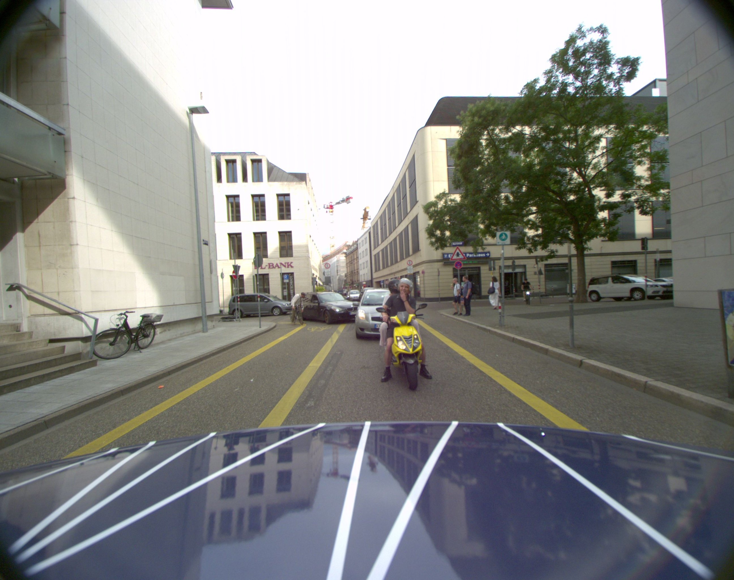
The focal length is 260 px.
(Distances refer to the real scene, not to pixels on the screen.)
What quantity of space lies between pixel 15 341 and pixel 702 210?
18.8 meters

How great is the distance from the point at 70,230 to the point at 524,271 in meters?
31.4

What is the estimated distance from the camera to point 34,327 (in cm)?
554

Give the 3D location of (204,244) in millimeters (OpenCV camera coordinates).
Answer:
(-6782, -1986, 10675)

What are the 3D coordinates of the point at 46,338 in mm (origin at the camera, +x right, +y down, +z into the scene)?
(-6930, 974, 5549)

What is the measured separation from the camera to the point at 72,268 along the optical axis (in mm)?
5589

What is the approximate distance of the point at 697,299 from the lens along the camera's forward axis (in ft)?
28.4

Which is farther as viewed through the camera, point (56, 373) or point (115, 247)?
point (115, 247)

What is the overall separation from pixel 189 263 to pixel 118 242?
293 centimetres

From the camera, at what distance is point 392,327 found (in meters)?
4.11

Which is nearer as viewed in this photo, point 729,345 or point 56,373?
point 729,345

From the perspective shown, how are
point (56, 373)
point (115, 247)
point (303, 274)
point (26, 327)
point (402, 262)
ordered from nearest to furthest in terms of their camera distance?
point (56, 373)
point (26, 327)
point (115, 247)
point (303, 274)
point (402, 262)

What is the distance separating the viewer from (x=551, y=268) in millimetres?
27498

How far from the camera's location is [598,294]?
1676cm

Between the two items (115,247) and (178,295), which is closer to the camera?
(115,247)

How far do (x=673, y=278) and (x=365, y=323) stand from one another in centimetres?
1134

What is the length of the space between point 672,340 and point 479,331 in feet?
14.3

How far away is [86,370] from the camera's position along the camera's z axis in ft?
17.5

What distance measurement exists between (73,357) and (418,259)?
27412 mm

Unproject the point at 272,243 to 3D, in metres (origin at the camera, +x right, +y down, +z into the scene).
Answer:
(-9.34, -4.78, 25.05)

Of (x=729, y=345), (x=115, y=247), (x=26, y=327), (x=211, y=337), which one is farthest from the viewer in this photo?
(x=211, y=337)

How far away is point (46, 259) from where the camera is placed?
5535 millimetres

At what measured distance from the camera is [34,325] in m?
5.54
